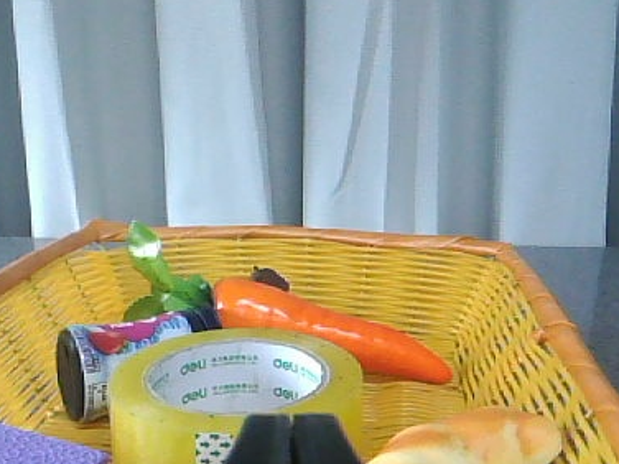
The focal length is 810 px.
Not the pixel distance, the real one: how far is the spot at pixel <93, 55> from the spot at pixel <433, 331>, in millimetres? 437 mm.
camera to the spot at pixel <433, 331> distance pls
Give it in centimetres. 52.1 cm.
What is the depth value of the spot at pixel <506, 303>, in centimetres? 45.4 cm.
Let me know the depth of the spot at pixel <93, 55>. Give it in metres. 0.764 m.
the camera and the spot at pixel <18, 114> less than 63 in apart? Yes.
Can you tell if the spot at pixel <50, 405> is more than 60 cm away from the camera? No.
